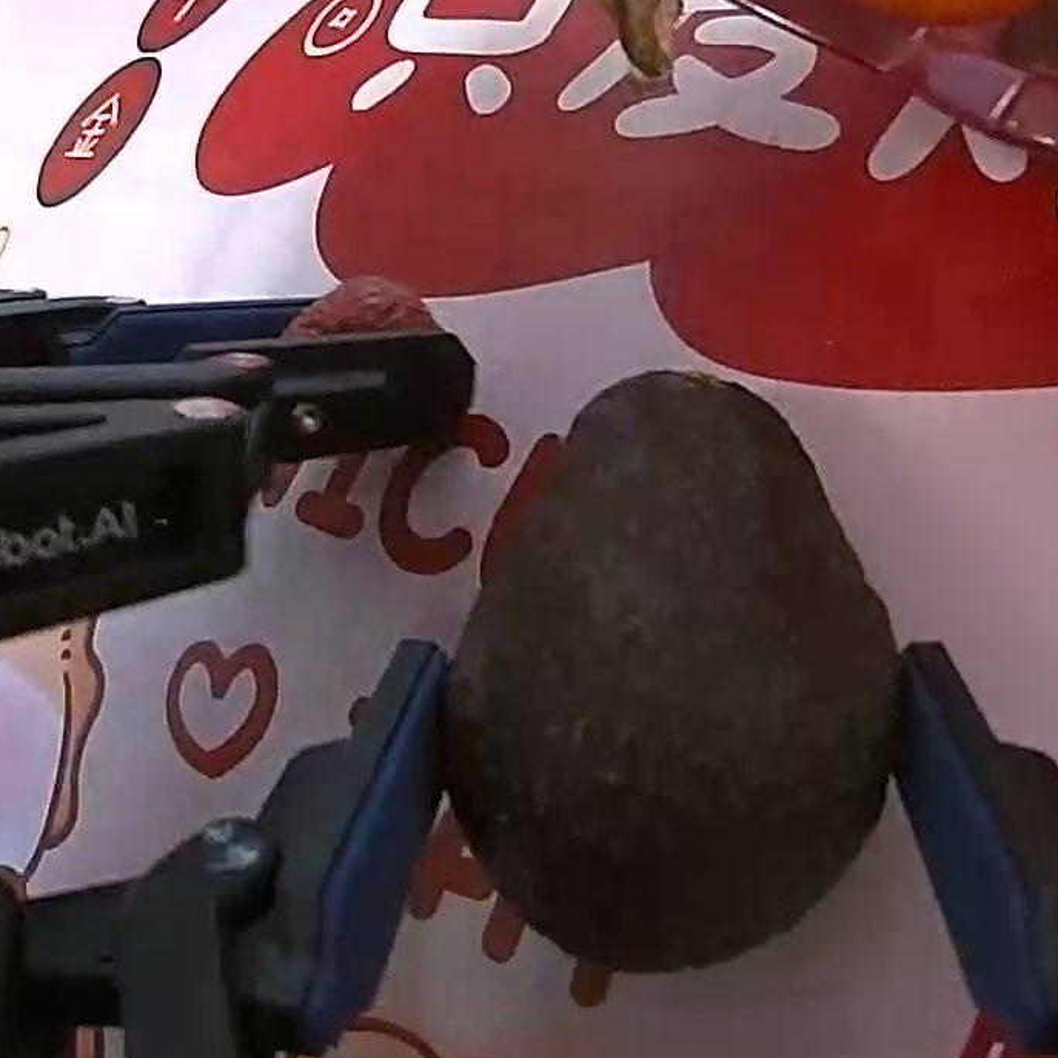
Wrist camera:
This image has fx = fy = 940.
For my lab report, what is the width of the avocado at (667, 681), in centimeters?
Just about 5.7 cm.
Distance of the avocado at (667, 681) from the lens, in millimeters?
The depth is 96 mm.
